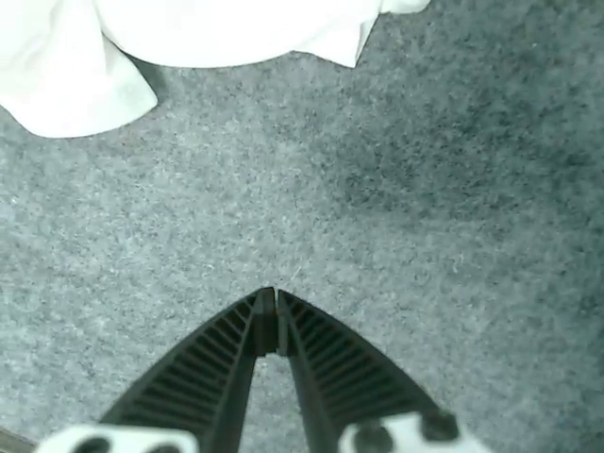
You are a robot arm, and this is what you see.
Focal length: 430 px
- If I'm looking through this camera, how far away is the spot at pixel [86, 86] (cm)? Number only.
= 14.2
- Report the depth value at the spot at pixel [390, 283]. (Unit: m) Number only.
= 0.184
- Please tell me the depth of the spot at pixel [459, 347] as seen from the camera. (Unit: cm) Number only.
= 19.1
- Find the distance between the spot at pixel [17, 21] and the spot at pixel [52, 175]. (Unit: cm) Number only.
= 5.9
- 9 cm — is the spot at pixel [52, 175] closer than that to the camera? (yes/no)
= no
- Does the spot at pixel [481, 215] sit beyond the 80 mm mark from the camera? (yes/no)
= yes
